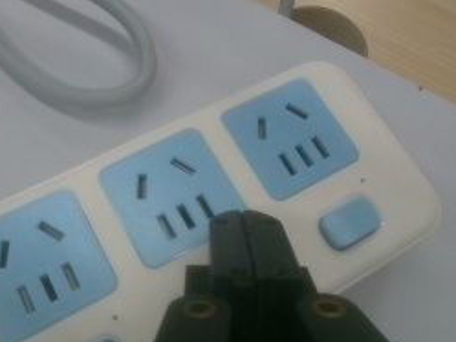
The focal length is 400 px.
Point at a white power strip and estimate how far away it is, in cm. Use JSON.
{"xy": [140, 245], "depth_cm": 11.1}
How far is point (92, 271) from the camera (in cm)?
10.8
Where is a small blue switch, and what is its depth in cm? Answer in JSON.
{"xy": [352, 222], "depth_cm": 11.7}
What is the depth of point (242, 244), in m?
0.085
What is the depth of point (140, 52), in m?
0.150
